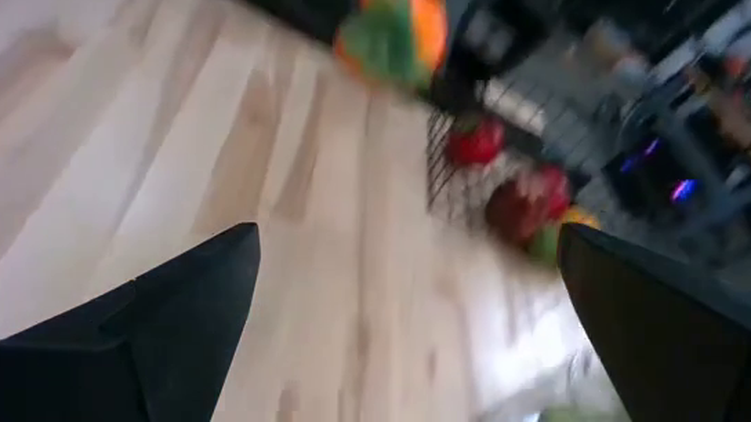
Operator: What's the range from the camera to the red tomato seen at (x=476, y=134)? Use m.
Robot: The red tomato seen at (x=476, y=134) sits about 0.548 meters away.
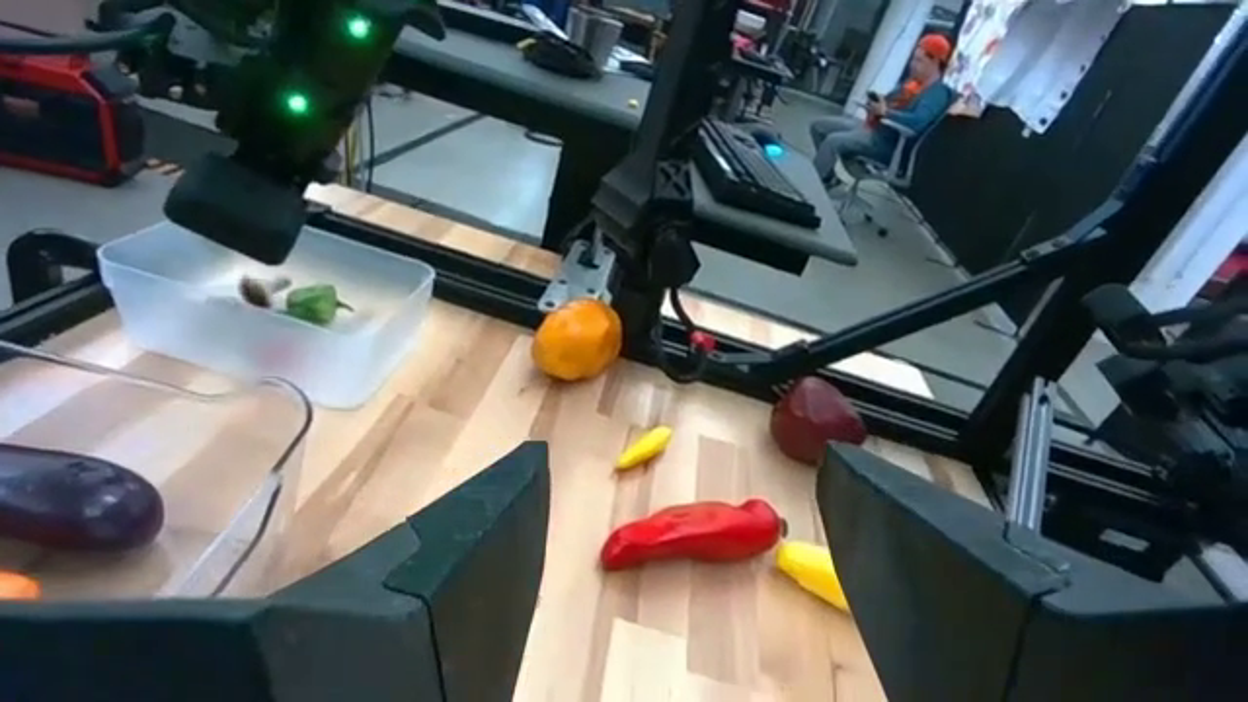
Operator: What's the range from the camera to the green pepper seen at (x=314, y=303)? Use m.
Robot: The green pepper seen at (x=314, y=303) sits about 0.495 meters away.
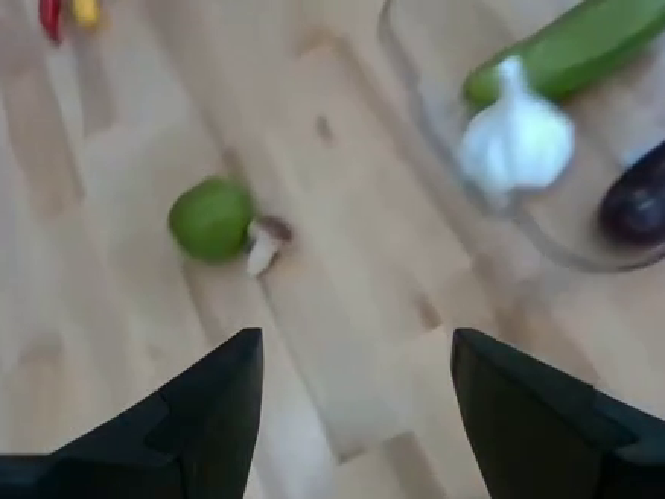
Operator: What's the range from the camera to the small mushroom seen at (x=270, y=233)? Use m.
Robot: The small mushroom seen at (x=270, y=233) sits about 0.295 meters away.
